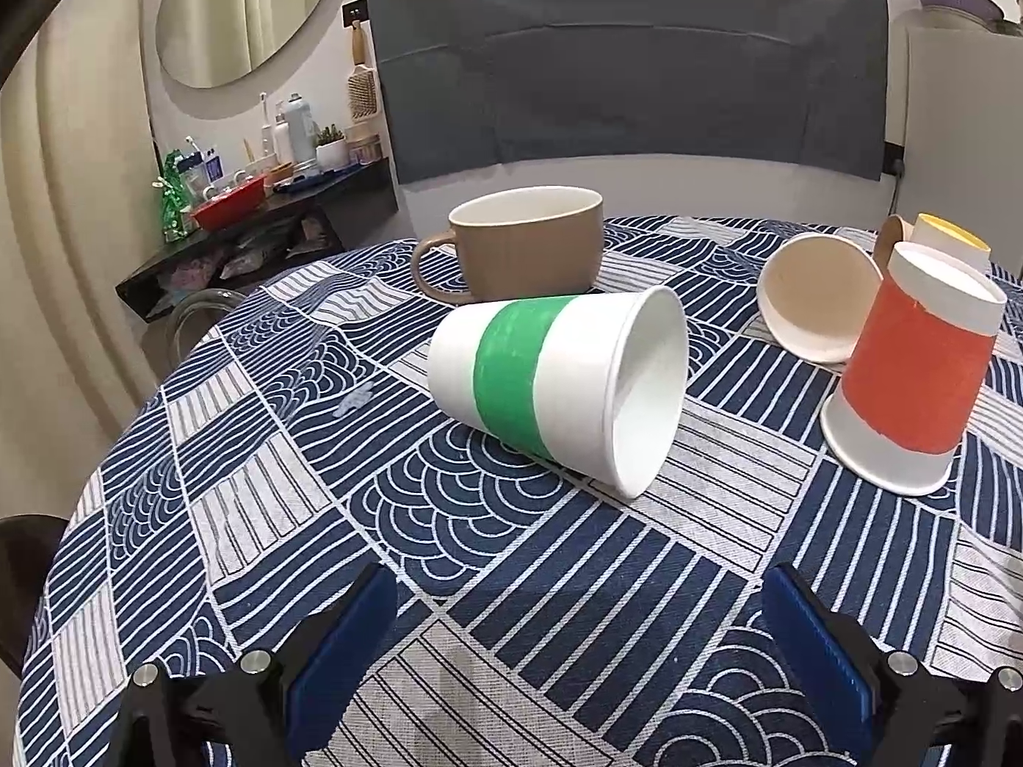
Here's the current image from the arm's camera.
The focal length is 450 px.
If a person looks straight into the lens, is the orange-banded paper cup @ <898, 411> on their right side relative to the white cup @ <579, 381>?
no
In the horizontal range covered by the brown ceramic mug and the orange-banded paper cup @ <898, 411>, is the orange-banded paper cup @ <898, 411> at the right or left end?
right
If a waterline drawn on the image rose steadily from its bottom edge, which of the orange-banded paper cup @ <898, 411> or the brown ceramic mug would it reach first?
the orange-banded paper cup
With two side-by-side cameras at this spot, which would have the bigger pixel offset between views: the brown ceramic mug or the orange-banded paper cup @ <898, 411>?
the orange-banded paper cup
